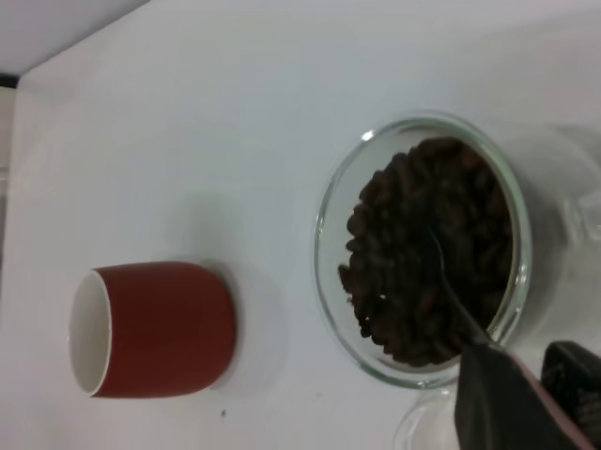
The red cup seen at 153,323: which way does the bowl seen at 380,142 have to move to get there, right or left? Left
The bowl seen at 380,142 is the goal: which vertical direction on screen gets the red cup seen at 153,323 there? Up
If the robot picked up the bowl seen at 380,142 and set it down at the red cup seen at 153,323, would the object move farther from the camera or closer to the camera? Farther
is the red cup seen at 153,323 narrow enough for a gripper opening of 30cm? Yep
